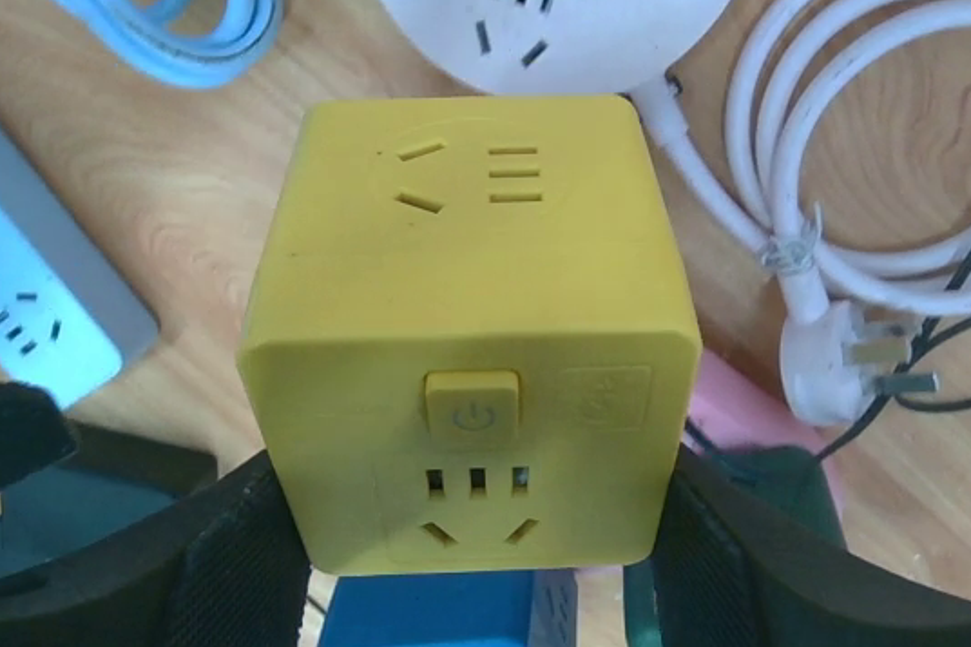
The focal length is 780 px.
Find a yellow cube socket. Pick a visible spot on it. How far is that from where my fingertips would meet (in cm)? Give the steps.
Where the fingertips would meet: pixel (485, 436), depth: about 14.9 cm
Yellow cube socket: pixel (473, 347), depth: about 9.7 cm
Ahead = object depth - fingertip depth = 9.7 - 14.9 = -5.2 cm
Right of the fingertips: about 0.1 cm
Down from the fingertips: about -1.8 cm
Straight-line distance = sqrt(ahead^2 + right^2 + down^2) = sqrt((-5.2)^2 + 0.1^2 + (-1.8)^2) = 5.5 cm
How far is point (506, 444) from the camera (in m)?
0.11
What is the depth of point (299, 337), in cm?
9.5
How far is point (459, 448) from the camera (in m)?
0.11
